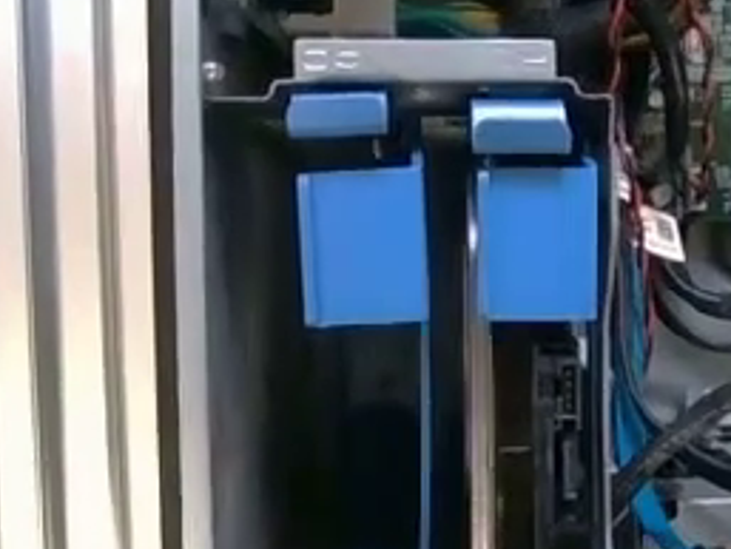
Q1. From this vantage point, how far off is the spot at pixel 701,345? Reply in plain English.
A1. It's about 33.4 centimetres away.

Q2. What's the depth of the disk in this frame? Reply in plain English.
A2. It's about 19.5 centimetres away.

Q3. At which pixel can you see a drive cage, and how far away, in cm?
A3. 425,64, 19.0 centimetres

